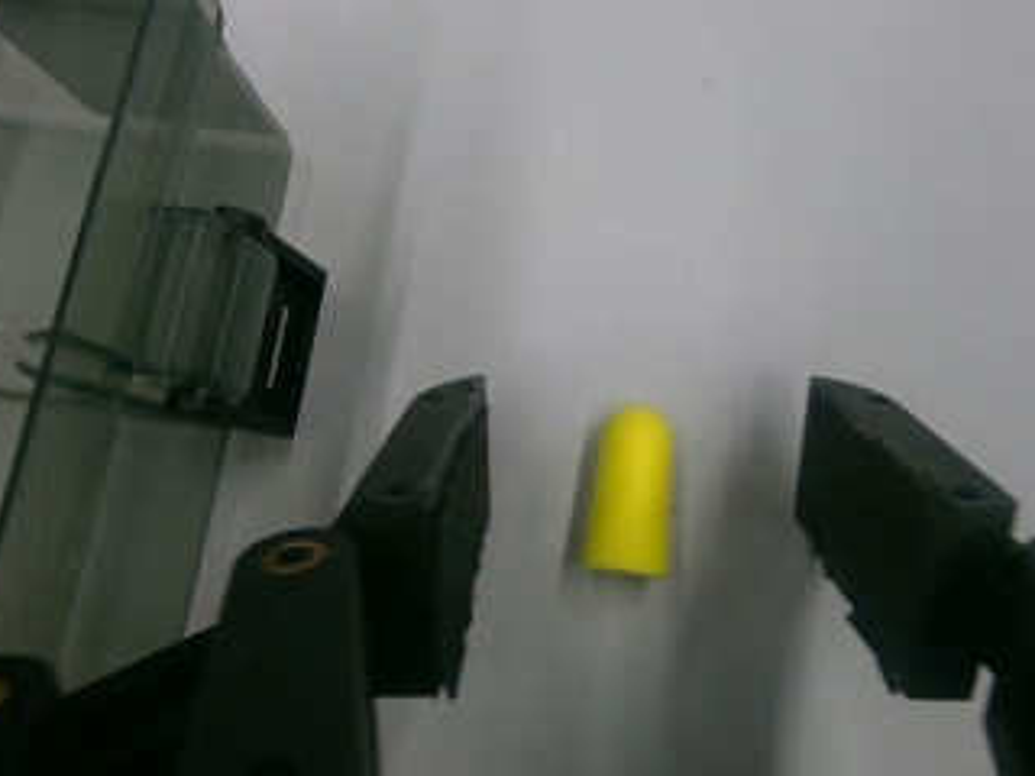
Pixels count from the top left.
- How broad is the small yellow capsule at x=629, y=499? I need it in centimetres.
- 1.1 centimetres.
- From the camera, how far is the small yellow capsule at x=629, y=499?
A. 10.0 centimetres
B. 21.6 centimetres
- A
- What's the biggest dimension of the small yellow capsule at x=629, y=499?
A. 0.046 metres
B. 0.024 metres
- B
